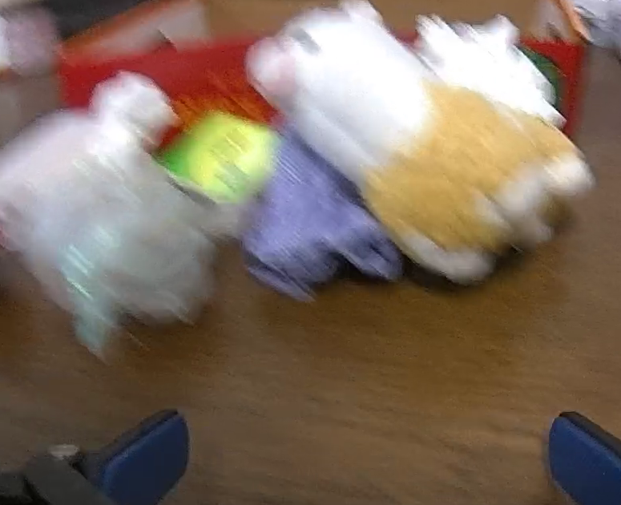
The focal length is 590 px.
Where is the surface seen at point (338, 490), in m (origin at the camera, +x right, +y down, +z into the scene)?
(0.007, 0.067, 0.160)

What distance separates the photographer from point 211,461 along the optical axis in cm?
17.4

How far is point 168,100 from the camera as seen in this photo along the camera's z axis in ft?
1.164

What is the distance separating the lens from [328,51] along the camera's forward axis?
21.1 centimetres

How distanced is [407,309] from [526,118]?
83mm

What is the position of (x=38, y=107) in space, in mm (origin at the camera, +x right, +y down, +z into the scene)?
(-265, -141, 526)

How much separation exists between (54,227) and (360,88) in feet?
0.403

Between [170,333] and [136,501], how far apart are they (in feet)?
0.407

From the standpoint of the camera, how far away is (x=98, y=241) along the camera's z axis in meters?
0.203

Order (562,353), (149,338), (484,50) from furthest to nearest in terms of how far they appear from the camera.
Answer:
(484,50) → (149,338) → (562,353)

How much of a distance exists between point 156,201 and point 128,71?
0.163 meters

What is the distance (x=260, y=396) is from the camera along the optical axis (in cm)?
19.5

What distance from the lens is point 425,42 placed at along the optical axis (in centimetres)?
27.9

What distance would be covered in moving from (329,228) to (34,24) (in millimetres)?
636

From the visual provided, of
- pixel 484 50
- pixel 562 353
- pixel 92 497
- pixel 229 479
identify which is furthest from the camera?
pixel 484 50

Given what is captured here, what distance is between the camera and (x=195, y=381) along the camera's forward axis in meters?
0.204

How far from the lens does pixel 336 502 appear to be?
157 millimetres

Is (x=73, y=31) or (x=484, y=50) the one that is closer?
(x=484, y=50)

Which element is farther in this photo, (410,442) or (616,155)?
(616,155)

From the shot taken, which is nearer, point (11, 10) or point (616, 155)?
point (616, 155)

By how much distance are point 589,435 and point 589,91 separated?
369 mm

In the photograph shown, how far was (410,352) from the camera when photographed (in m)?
0.203

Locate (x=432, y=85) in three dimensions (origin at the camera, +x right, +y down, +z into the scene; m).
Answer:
(0.042, -0.059, 0.200)
